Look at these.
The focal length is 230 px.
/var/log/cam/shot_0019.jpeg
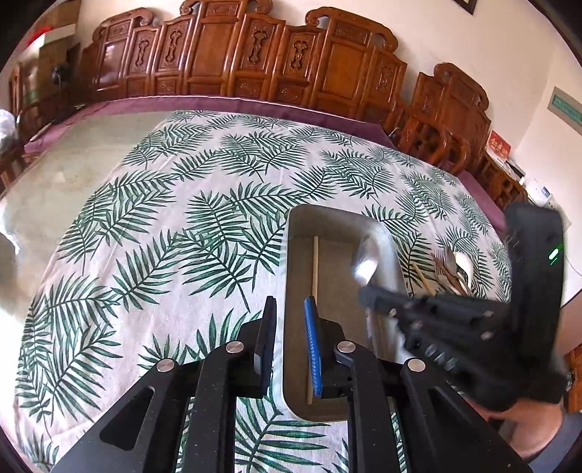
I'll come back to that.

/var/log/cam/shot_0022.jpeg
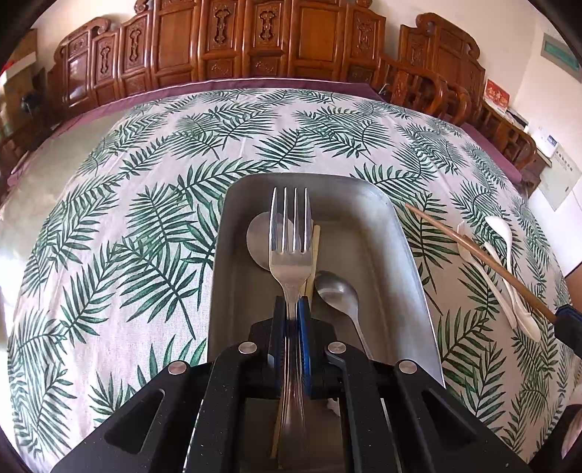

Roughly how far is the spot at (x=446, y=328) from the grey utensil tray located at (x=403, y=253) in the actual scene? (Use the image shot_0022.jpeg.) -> Roughly 96 mm.
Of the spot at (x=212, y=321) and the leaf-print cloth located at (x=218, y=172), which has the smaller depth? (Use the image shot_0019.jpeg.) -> The spot at (x=212, y=321).
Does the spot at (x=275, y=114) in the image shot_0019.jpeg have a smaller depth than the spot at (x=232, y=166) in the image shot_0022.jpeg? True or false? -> False.
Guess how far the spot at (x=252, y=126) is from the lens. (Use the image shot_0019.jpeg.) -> Roughly 501 mm.
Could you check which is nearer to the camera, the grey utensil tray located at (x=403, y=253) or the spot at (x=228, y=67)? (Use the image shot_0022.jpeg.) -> The grey utensil tray located at (x=403, y=253).
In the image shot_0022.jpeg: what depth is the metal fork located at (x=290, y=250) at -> Roughly 145 mm.
